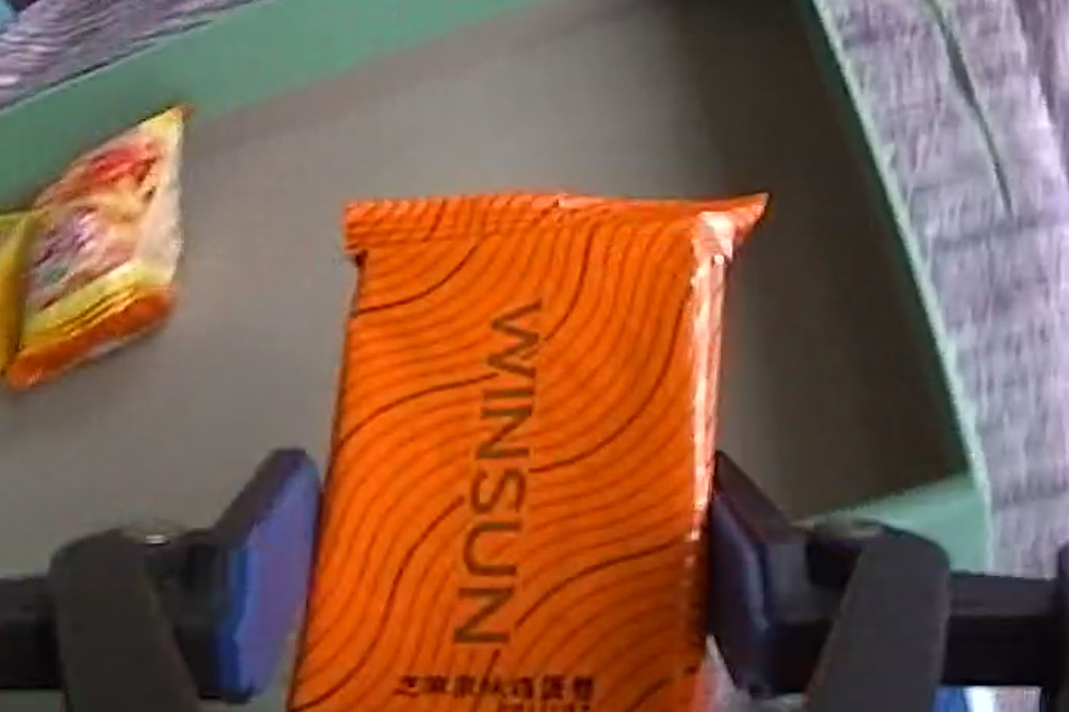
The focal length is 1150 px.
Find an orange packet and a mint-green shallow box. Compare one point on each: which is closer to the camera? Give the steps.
Orange packet: pixel (519, 480), depth ≈ 12.5 cm
Mint-green shallow box: pixel (630, 33), depth ≈ 39.3 cm
Compare the depths: 12.5 < 39.3
Closer to the camera: orange packet
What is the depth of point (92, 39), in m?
0.55
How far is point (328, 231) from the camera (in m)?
0.39
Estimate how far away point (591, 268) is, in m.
0.14
